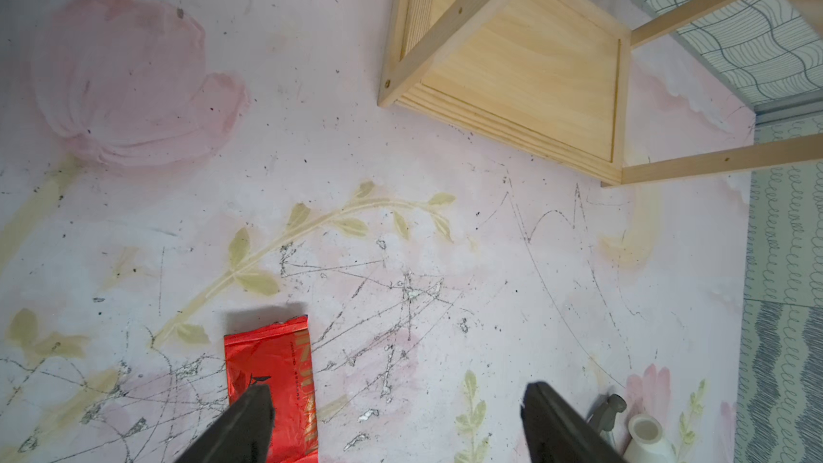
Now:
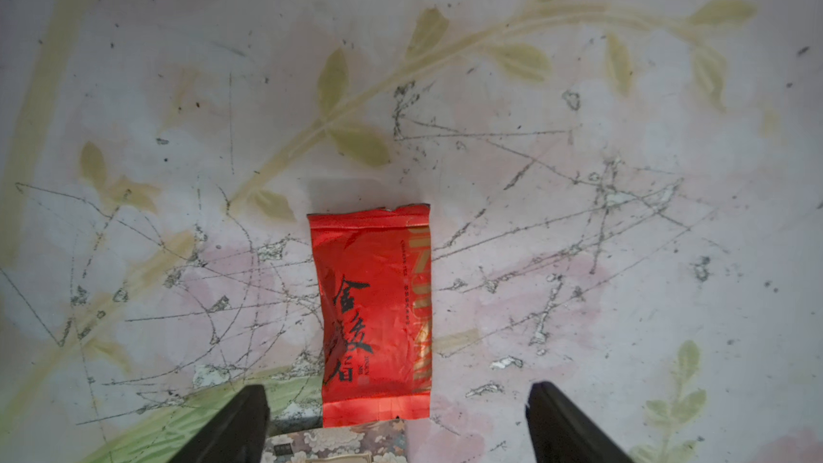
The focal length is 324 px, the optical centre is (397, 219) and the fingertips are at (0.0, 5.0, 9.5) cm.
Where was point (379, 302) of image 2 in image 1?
[278, 387]
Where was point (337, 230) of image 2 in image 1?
[245, 343]
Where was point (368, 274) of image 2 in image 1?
[268, 369]
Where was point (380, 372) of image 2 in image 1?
[280, 442]
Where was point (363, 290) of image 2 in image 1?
[266, 381]
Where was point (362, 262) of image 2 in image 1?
[264, 361]
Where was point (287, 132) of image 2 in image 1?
[205, 281]
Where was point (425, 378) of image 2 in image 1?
[313, 439]
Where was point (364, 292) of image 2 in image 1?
[266, 382]
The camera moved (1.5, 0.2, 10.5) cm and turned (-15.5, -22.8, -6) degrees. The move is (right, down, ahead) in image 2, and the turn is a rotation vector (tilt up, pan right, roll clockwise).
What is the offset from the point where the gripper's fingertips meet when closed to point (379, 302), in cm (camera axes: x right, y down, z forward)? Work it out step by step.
Match in image 1: (278, 387)
Lens distortion: small
Without the rotation = (278, 387) rotated by (15.5, 22.8, 6) degrees = (407, 275)
Disparity in x = 407 - 379 = 28 px
Pixels from centre = 407 - 397 = 10 px
Depth = (focal length · move right - pixels from centre · move ahead) / disparity = (324 · 1.5 - 10 · 10.5) / 28 = (486 - 105) / 28 = 381 / 28 = 13.6 cm
Right of the camera ≈ -0.8 cm
Down from the camera ≈ 3.3 cm
Offset = (right, down, depth) - fingertips = (-0.8, 3.3, 13.6) - (0.0, 5.0, 9.5) = (-0.8, -1.7, 4.1) cm
If I closed now, would that point be between the fingertips? no
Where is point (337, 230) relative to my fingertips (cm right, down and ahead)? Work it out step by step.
Match in image 1: (245, 343)
Lens distortion: small
Without the rotation = (245, 343) rotated by (15.5, 22.8, 6) degrees = (382, 234)
Disparity in x = 382 - 337 = 45 px
Pixels from centre = 382 - 397 = -15 px
Depth = (focal length · move right - pixels from centre · move ahead) / disparity = (324 · 1.5 - (-15) · 10.5) / 45 = (486 - (-157.5)) / 45 = 643.5 / 45 = 14.3 cm
Right of the camera = (x - centre x) · depth / focal length = (337 - 397) · 14.3 / 324 = -2.6 cm
Down from the camera = (y - centre y) · depth / focal length = (230 - 219) · 14.3 / 324 = 0.5 cm
Offset = (right, down, depth) - fingertips = (-2.6, 0.5, 14.3) - (0.0, 5.0, 9.5) = (-2.6, -4.5, 4.8) cm
If I closed now, would that point be between the fingertips? no
